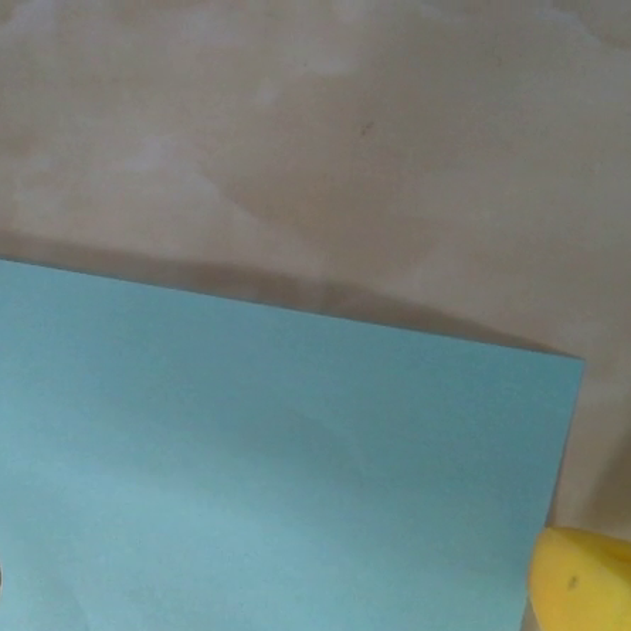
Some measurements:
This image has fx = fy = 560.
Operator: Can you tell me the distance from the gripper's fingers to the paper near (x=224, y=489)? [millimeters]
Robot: 21 millimetres
